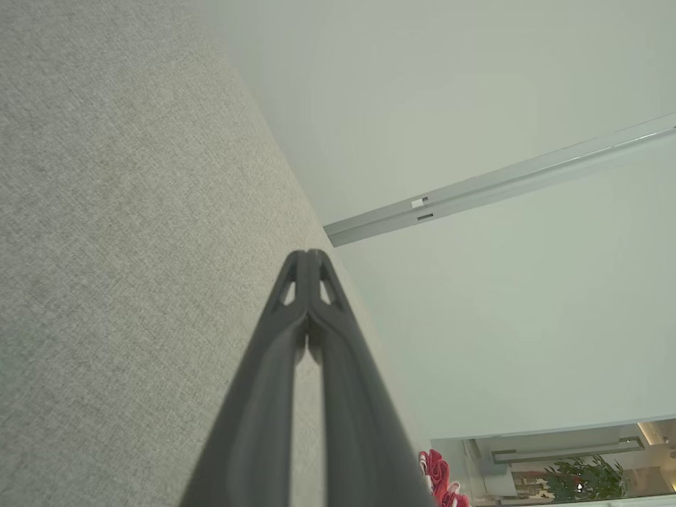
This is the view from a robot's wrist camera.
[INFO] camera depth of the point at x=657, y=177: 71.8 cm.
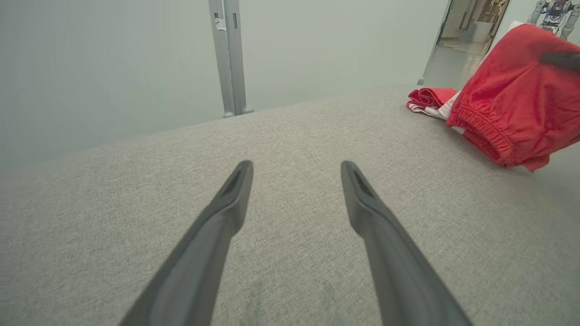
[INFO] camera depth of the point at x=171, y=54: 52.4 cm.
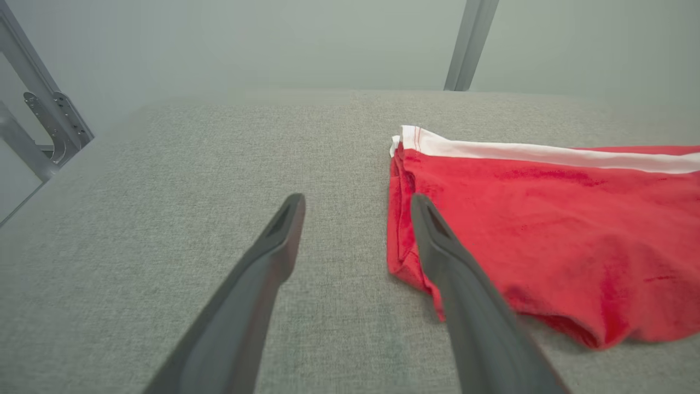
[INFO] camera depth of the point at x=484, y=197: 20.2 cm.
